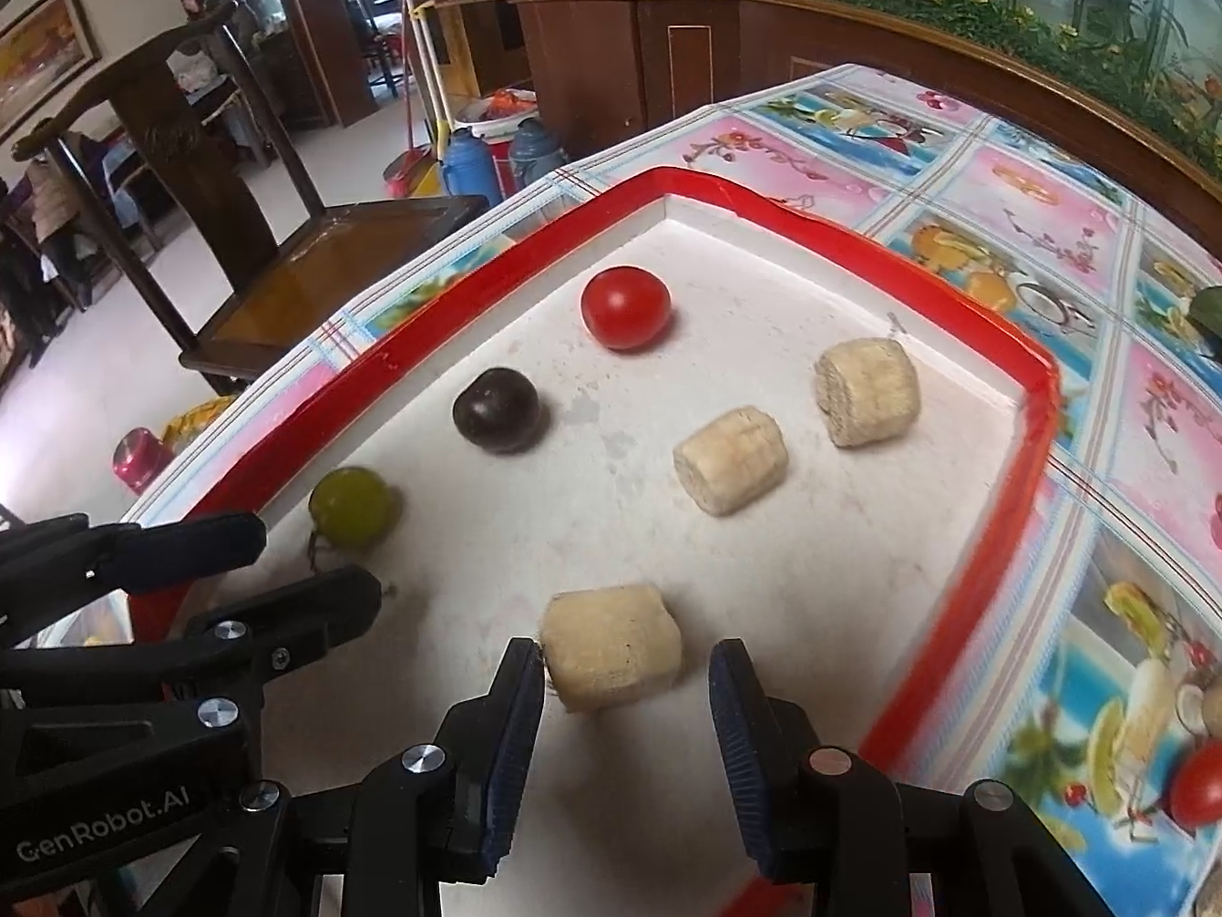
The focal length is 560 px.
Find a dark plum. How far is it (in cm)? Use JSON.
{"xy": [498, 409], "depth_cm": 16.9}
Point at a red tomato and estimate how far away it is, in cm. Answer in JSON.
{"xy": [626, 308], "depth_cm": 18.4}
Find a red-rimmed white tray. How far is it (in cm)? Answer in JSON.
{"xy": [1033, 409], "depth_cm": 15.7}
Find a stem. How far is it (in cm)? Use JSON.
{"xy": [314, 551], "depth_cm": 17.2}
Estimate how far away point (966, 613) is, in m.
0.120
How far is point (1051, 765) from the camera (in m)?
0.117
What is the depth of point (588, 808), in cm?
12.7
